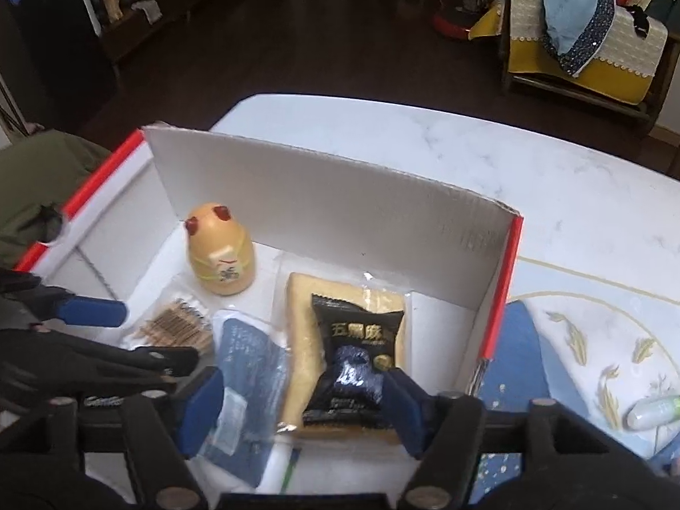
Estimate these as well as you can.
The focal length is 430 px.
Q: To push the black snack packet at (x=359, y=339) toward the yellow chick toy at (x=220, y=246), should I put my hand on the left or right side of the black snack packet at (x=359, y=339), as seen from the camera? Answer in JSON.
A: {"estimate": "right"}
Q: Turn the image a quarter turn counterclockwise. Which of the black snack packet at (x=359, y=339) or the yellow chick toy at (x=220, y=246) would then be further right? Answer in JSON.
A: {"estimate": "the black snack packet"}
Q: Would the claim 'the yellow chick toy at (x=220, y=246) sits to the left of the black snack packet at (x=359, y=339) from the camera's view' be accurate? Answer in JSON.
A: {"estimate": "yes"}
